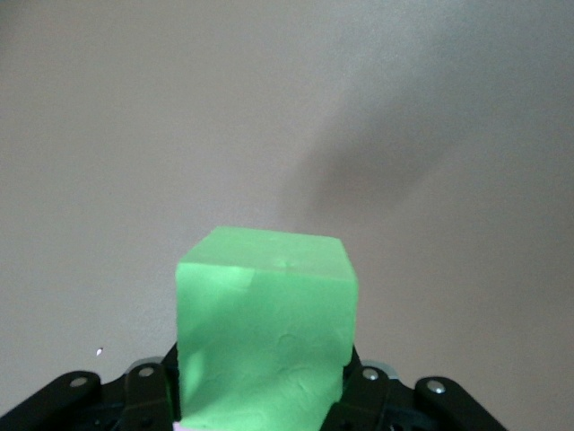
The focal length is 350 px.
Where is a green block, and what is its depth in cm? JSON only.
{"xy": [267, 298], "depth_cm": 11.3}
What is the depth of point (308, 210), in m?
0.298
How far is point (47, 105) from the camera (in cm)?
30.3
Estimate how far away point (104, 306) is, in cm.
33.0
